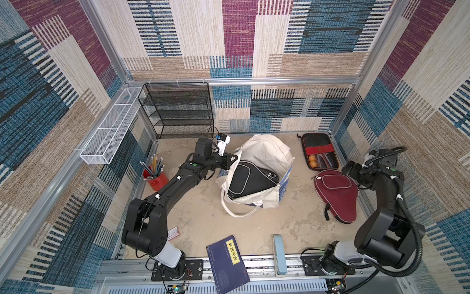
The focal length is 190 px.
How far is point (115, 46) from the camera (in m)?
0.828
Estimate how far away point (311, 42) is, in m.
0.830
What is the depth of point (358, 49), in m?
0.861
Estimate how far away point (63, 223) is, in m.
0.606
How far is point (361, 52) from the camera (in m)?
0.873
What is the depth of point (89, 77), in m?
0.718
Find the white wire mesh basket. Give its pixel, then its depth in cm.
(103, 146), 72.0 cm
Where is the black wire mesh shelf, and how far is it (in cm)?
(172, 110), 111.3 cm
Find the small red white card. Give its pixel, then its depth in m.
(175, 233), 0.835 m
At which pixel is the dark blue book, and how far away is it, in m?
(229, 269), 0.741 m
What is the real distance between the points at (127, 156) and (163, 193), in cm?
59.2
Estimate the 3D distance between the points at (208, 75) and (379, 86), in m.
0.811
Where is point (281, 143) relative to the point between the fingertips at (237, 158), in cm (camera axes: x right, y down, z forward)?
20.4, -6.8, 0.7
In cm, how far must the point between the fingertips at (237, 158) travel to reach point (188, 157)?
23.9
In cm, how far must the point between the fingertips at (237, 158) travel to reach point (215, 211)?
29.1
